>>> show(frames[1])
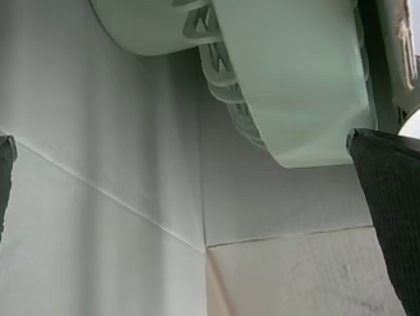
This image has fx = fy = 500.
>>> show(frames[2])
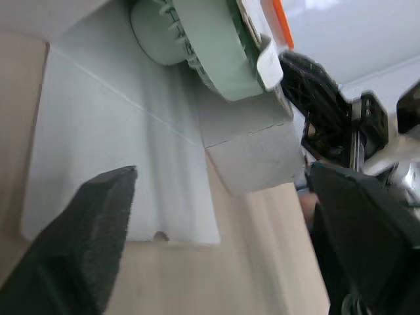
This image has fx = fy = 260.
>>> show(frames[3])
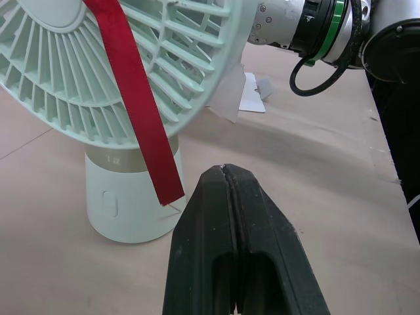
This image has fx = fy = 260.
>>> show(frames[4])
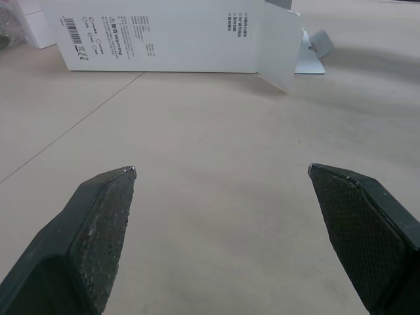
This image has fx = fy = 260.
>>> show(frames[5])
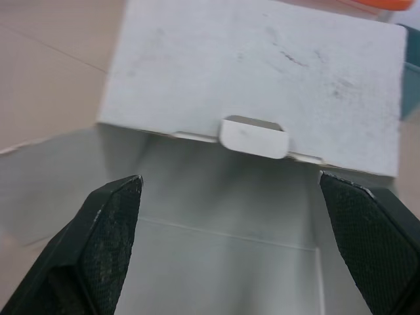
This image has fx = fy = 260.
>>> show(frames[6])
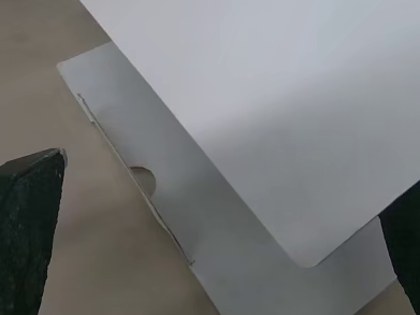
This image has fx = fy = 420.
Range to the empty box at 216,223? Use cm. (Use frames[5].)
21.4 cm

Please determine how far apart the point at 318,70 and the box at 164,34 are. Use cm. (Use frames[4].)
20.1 cm

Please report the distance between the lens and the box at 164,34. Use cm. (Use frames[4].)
30.9 cm

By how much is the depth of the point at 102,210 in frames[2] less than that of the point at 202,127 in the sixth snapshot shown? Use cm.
2.5 cm

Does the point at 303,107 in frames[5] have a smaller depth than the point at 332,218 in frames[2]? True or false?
False

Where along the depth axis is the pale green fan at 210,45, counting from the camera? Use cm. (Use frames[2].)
13.9 cm

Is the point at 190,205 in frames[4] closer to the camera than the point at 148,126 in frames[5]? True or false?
False

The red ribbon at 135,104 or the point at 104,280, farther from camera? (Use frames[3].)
The point at 104,280

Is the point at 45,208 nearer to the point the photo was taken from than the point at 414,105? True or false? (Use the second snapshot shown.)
True

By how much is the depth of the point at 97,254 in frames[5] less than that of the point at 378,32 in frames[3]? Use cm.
16.4 cm

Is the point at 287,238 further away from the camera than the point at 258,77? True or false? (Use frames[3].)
False

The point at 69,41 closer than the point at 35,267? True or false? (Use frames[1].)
False

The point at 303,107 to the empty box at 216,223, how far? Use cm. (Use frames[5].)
12.2 cm

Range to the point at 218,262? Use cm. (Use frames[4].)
15.1 cm

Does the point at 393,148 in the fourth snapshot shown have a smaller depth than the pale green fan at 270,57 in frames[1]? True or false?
False

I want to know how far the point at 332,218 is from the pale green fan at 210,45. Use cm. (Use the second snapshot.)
10.6 cm

